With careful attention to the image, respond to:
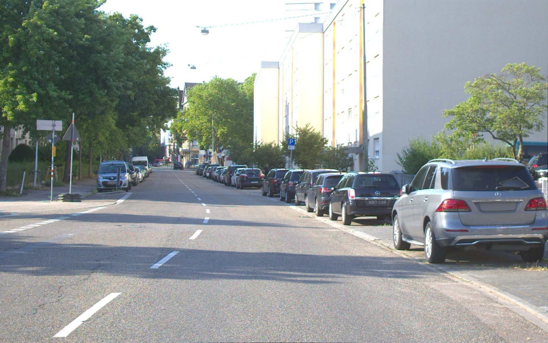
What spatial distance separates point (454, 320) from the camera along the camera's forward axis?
33.4 ft

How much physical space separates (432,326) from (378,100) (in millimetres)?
59138

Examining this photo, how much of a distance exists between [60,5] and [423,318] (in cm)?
3541

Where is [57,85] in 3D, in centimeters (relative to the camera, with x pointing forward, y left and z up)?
(4270, 937, 360)

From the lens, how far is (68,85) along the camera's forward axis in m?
44.9

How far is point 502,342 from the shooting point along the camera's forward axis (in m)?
8.84

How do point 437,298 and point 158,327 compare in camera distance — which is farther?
point 437,298

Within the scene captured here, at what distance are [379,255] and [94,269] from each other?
5987mm

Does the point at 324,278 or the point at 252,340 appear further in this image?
the point at 324,278

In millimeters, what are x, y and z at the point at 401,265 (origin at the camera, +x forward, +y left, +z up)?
(16294, -2155, -1609)

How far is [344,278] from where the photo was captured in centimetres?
1422

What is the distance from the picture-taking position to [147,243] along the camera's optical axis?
1940 centimetres

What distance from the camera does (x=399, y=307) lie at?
36.7 feet

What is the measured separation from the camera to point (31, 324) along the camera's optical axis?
9.45 m

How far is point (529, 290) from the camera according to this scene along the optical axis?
42.9 feet

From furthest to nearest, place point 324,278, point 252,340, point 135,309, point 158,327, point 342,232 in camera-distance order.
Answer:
point 342,232 → point 324,278 → point 135,309 → point 158,327 → point 252,340

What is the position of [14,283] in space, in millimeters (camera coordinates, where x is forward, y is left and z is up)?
(12660, 3330, -1483)

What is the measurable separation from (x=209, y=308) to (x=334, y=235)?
13392 mm

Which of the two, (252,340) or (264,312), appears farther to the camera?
(264,312)

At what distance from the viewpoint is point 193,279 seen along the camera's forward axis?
1339 centimetres

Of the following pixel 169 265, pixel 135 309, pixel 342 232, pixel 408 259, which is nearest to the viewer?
pixel 135 309

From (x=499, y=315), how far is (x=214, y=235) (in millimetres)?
11630

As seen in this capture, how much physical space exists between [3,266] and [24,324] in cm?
541
